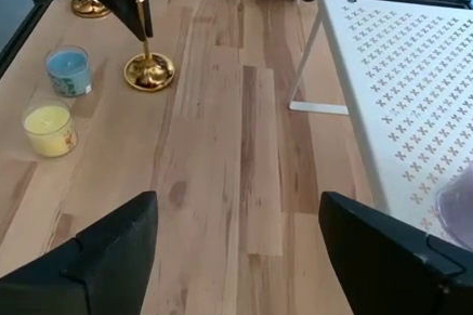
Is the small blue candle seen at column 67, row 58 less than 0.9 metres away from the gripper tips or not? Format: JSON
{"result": true}

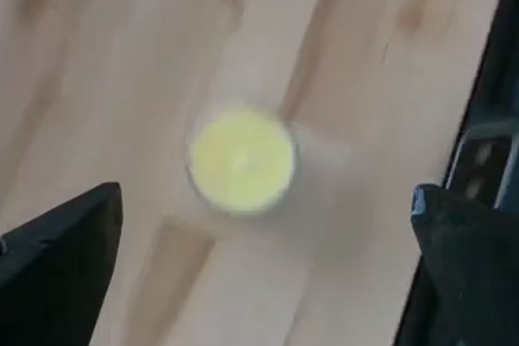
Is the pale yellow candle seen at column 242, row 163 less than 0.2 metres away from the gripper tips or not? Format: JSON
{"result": true}

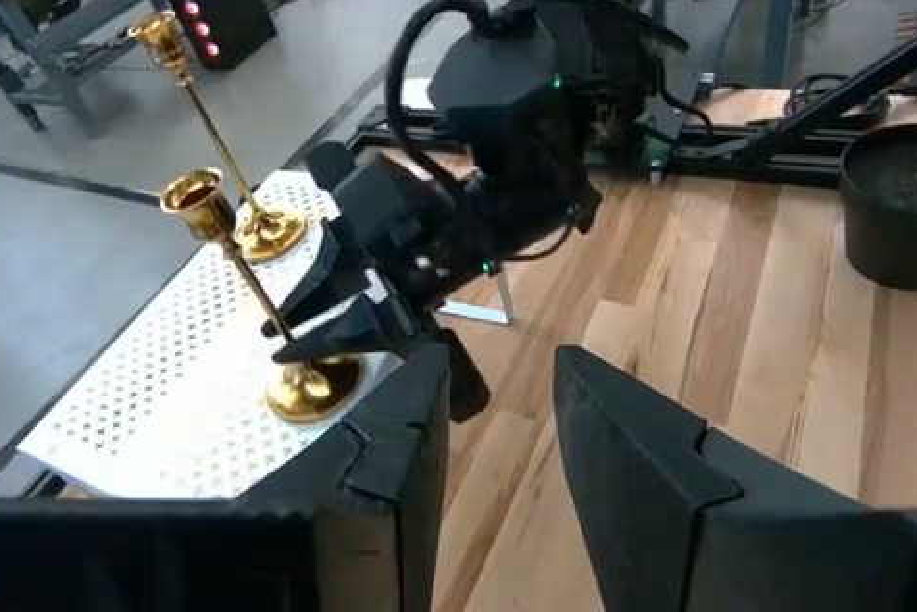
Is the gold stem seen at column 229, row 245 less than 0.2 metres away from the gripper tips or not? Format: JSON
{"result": false}

